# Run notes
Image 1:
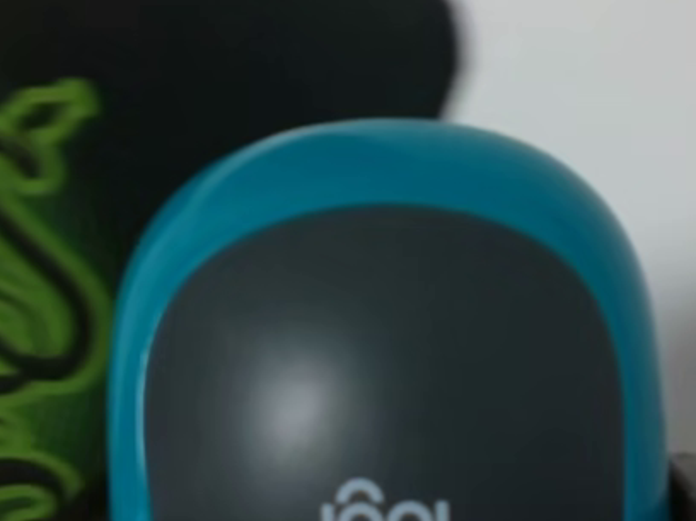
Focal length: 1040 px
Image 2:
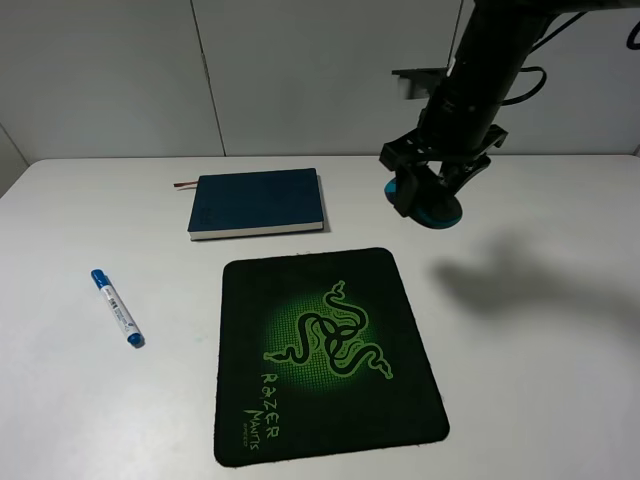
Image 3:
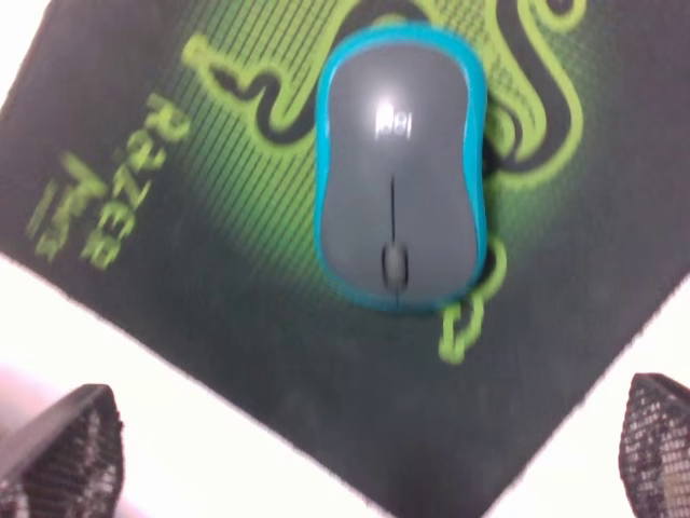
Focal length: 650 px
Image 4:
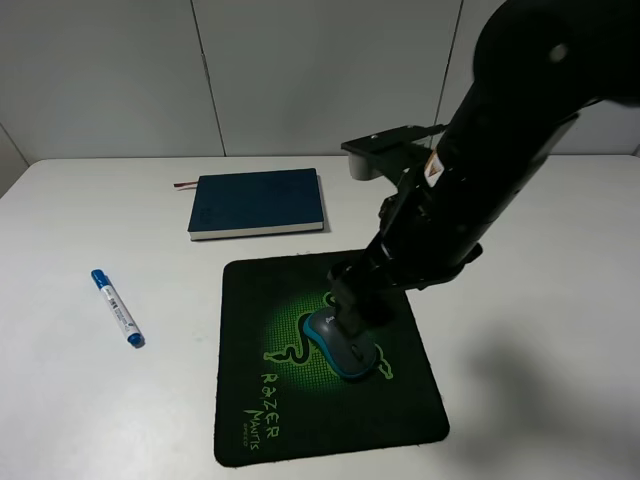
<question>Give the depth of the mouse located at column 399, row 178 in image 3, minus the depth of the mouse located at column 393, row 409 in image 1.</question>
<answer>4.6 inches</answer>
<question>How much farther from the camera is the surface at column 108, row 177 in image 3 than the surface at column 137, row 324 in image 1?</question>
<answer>6.2 inches</answer>
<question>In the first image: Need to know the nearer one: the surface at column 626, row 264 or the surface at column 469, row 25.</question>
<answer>The surface at column 626, row 264</answer>
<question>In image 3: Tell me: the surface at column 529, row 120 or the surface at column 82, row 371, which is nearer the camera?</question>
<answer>The surface at column 529, row 120</answer>
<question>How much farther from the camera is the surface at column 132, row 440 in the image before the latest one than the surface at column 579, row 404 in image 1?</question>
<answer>7.3 inches</answer>
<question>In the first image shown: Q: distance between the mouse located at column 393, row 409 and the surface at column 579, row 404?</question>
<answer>0.7 inches</answer>
